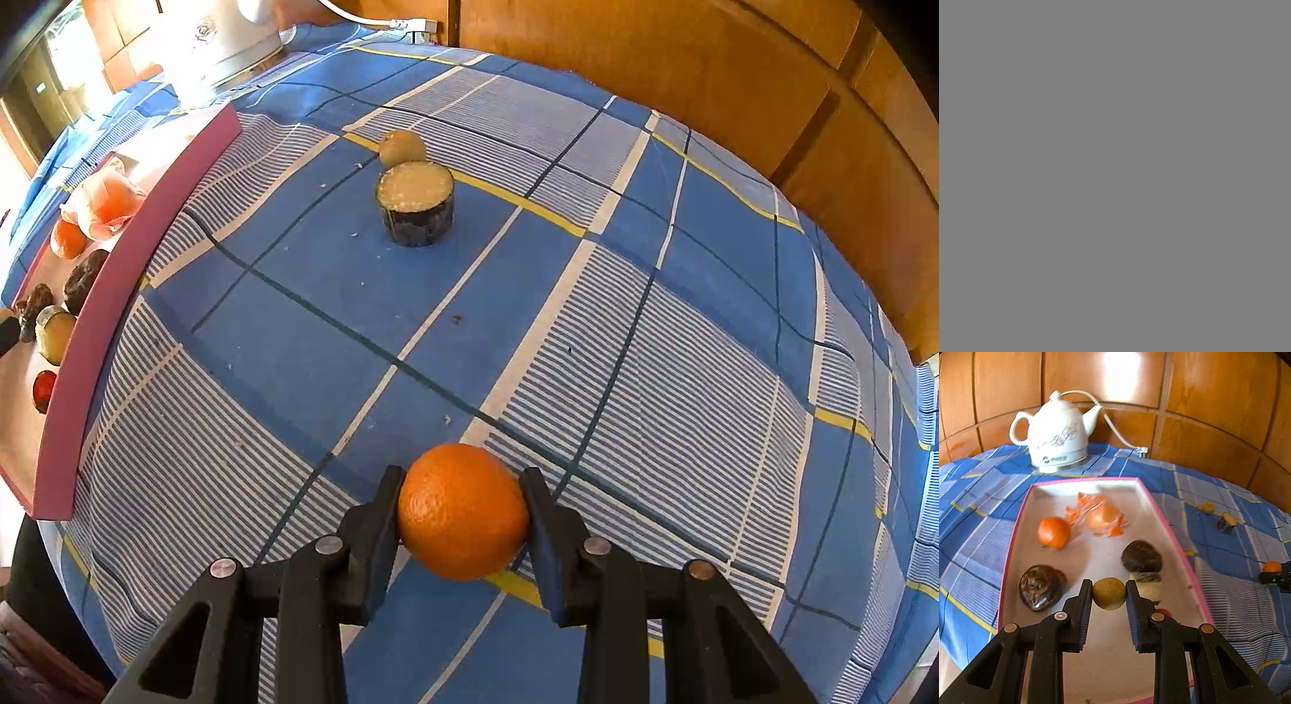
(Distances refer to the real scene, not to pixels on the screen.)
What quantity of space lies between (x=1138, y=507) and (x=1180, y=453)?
1.102 feet

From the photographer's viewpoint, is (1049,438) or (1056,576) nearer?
(1056,576)

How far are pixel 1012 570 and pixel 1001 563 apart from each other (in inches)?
1.69

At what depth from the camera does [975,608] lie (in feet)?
0.399

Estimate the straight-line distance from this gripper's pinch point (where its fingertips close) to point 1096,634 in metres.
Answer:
0.052

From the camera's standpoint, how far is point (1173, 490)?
0.335 metres

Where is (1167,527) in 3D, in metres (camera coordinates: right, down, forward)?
(0.066, -0.001, 0.202)

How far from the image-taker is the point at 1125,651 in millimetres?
118

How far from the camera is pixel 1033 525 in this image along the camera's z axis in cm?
21.8

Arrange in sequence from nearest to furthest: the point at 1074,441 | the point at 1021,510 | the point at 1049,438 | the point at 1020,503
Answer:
the point at 1021,510 → the point at 1020,503 → the point at 1049,438 → the point at 1074,441

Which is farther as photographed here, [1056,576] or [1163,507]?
[1163,507]

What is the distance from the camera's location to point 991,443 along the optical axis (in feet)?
1.695

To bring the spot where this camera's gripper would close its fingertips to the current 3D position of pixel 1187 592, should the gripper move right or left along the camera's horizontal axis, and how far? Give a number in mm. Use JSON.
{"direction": "right", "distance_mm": 83}

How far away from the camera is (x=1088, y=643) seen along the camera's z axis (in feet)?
0.396

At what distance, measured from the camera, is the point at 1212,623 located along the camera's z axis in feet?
0.377

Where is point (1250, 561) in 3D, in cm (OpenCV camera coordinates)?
(24.3, 5.3, 22.0)

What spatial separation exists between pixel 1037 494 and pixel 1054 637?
24.9 cm

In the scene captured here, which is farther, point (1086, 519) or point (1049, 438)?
point (1049, 438)

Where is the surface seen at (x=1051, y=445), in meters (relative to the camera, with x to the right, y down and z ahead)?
(-0.135, -0.181, 0.309)

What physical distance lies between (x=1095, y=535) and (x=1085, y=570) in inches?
2.09

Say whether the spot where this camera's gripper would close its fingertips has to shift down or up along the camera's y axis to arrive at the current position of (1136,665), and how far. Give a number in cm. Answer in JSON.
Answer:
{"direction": "down", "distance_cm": 7.4}

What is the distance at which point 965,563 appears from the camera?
159mm

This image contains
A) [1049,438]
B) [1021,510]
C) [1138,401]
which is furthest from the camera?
[1138,401]

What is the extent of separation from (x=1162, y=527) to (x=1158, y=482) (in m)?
0.167

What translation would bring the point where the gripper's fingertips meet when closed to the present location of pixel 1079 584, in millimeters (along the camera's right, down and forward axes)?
(-31, 14, 36)

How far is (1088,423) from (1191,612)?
408 millimetres

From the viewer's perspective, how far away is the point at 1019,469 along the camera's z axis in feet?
1.212
